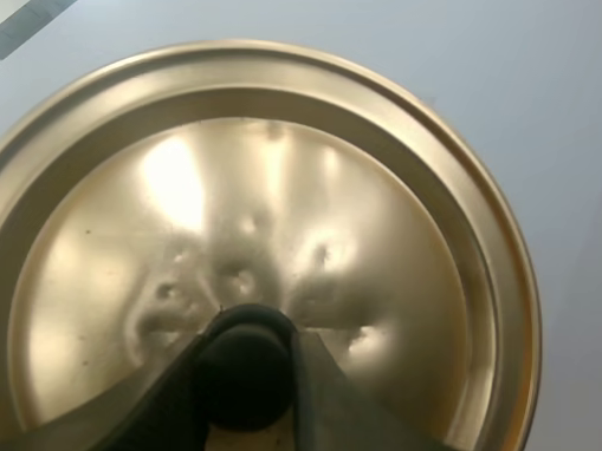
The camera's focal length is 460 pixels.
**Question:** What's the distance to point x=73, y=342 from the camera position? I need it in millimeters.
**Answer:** 153 mm.

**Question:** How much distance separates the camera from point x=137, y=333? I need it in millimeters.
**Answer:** 154 mm.

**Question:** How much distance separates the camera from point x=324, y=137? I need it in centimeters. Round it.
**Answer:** 17 cm.

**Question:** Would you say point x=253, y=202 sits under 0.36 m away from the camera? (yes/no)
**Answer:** Yes.

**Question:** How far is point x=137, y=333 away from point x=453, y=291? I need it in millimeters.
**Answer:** 111 mm.

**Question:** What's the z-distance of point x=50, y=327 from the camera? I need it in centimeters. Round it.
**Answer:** 15 cm.

